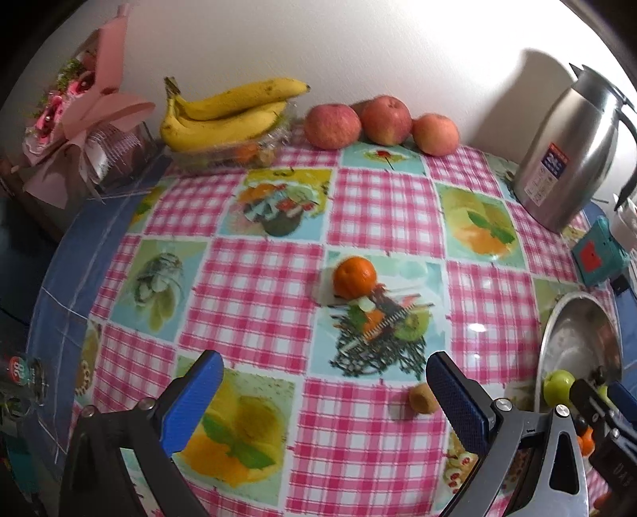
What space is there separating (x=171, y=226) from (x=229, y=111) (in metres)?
0.181

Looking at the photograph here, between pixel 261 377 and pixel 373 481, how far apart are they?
0.425ft

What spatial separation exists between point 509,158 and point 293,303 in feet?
1.540

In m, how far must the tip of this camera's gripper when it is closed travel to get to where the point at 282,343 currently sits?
0.080

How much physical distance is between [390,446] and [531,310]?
21.0cm

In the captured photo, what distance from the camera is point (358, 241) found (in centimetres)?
24.2

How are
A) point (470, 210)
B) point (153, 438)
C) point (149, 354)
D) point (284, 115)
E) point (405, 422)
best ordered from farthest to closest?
1. point (284, 115)
2. point (470, 210)
3. point (149, 354)
4. point (405, 422)
5. point (153, 438)

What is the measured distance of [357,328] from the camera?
0.204 m

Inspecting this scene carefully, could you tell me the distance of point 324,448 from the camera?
0.524ft

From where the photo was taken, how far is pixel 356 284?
0.637ft

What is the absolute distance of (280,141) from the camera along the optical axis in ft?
0.922

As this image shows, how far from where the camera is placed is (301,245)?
242mm

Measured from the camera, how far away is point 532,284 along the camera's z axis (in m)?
0.211

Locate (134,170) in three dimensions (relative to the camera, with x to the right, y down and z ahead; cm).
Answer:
(-36.4, -21.3, 33.2)

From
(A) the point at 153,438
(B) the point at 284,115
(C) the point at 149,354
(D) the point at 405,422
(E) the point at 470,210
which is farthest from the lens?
(B) the point at 284,115

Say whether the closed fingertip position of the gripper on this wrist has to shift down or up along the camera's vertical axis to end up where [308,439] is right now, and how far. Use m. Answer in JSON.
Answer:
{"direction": "down", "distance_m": 0.091}

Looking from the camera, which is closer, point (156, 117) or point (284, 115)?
point (284, 115)

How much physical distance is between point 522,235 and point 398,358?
24.4 centimetres

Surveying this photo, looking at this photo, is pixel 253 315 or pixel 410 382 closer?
pixel 410 382

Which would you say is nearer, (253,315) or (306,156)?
(253,315)

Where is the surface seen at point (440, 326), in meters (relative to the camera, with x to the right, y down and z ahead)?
(0.106, 0.042, 0.200)

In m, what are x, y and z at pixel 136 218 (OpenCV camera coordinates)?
(-0.278, -0.092, 0.279)

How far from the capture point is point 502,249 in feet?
0.761

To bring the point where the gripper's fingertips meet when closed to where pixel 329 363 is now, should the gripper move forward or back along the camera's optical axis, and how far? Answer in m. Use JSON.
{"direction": "forward", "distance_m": 0.061}

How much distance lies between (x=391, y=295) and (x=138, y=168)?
19.63 inches

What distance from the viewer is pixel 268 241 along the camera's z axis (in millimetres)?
246

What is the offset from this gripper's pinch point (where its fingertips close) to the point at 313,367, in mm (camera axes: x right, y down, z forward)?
(-8, 36, 60)
